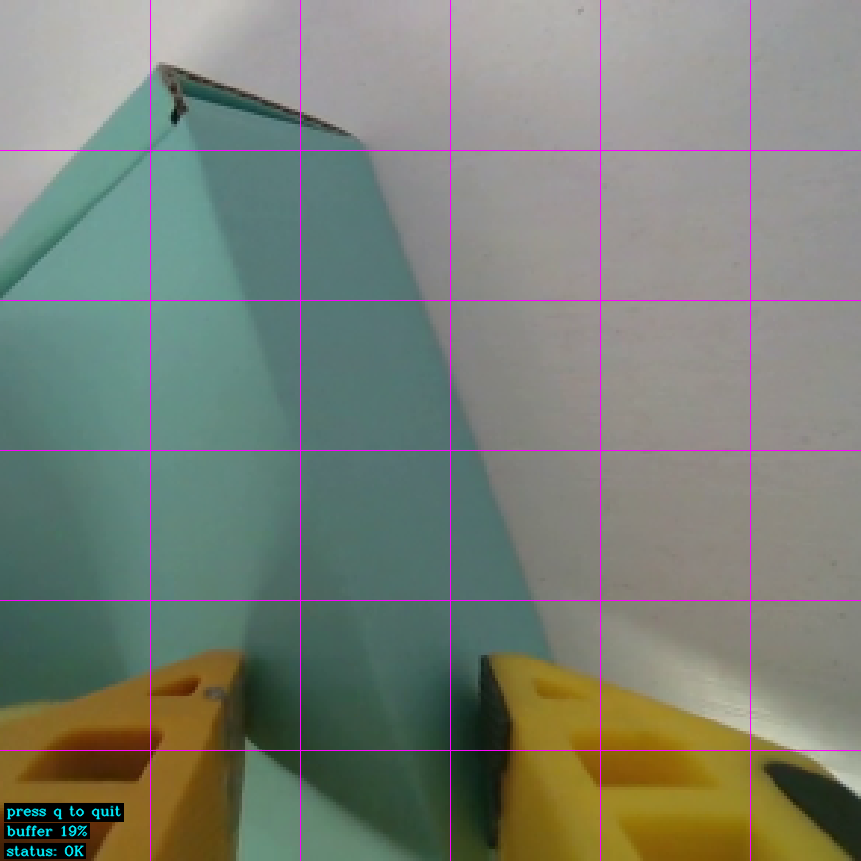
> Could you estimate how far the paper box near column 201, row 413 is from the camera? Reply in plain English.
Measured from the camera, the paper box near column 201, row 413 is 4 inches away.
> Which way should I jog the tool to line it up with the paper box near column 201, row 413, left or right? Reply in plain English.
With respect to the fingers, the paper box near column 201, row 413 is located on the left.
